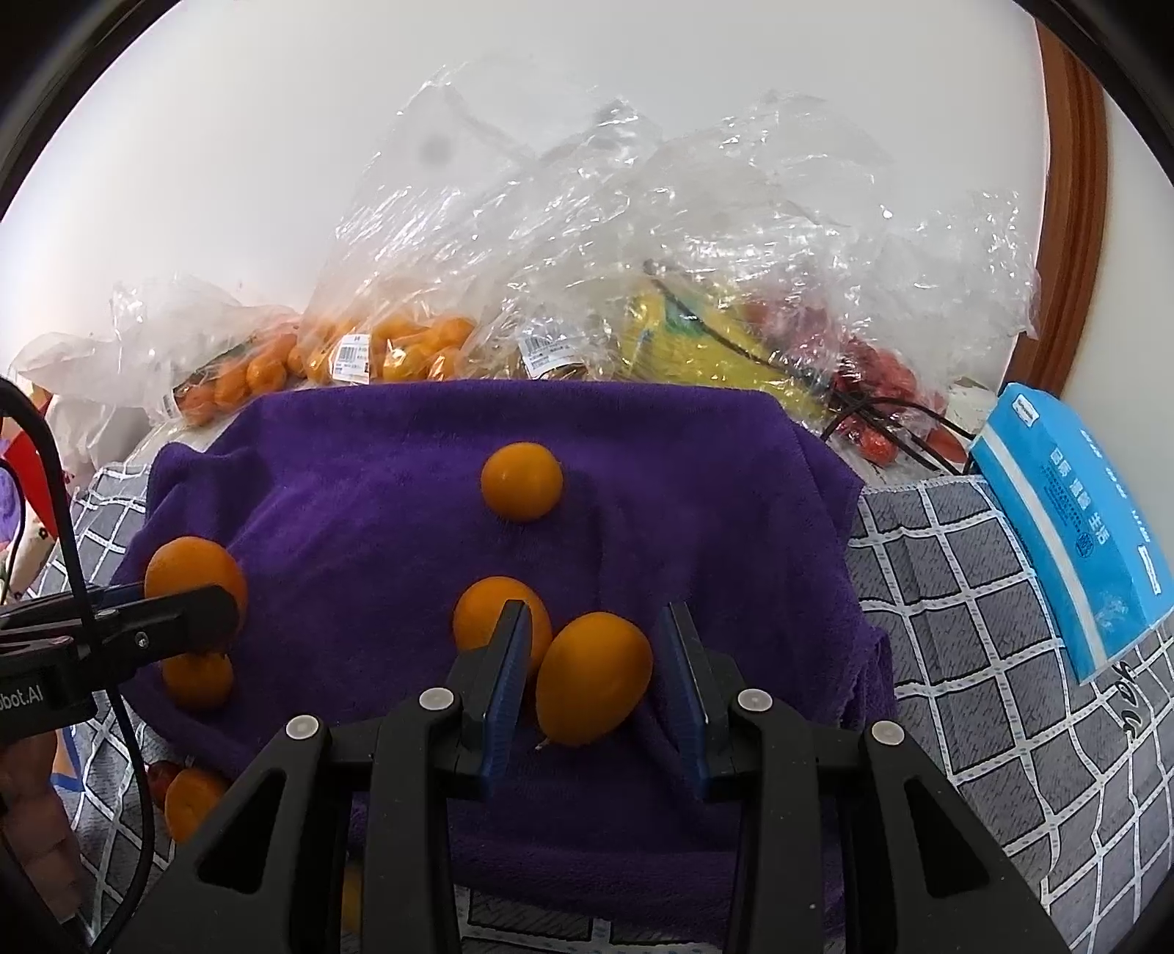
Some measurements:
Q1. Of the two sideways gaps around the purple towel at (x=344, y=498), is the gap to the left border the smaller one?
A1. yes

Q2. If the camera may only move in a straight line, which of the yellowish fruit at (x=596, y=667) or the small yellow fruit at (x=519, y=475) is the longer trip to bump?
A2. the small yellow fruit

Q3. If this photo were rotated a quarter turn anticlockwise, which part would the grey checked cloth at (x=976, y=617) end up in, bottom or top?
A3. top

